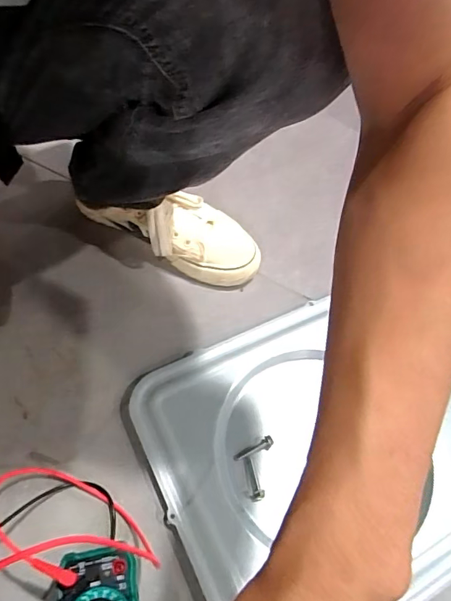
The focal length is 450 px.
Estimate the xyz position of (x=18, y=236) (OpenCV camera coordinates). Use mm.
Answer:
(-270, -83, 586)

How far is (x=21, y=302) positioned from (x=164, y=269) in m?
0.173

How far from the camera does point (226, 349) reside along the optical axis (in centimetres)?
50.6

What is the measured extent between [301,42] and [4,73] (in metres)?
0.251

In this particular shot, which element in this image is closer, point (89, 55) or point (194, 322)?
point (89, 55)

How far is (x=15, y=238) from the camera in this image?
0.583 metres

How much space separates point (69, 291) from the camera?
55.3cm

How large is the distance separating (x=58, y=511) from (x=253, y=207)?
1.406ft

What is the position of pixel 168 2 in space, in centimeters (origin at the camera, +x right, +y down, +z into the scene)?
(-2.8, -14.9, 22.3)

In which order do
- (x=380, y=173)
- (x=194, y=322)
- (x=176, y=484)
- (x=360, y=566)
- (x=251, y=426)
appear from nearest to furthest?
(x=360, y=566) → (x=380, y=173) → (x=176, y=484) → (x=251, y=426) → (x=194, y=322)

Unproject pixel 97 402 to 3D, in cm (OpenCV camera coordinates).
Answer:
(-13.4, 10.7, 47.1)

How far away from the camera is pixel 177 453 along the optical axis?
0.439 metres

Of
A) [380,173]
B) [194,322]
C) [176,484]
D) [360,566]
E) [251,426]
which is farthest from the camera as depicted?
[194,322]

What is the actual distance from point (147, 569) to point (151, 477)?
2.98 inches

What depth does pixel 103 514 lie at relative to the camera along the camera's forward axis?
410 millimetres

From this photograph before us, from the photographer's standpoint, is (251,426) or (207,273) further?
(207,273)

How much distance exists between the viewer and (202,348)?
1.645 feet

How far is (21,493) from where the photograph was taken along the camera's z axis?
0.411 m

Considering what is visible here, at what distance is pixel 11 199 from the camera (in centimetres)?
61.4

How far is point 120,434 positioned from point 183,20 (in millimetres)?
367

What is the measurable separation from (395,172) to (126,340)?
0.380m

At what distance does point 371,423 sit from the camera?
18.8cm

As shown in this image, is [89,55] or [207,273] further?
[207,273]
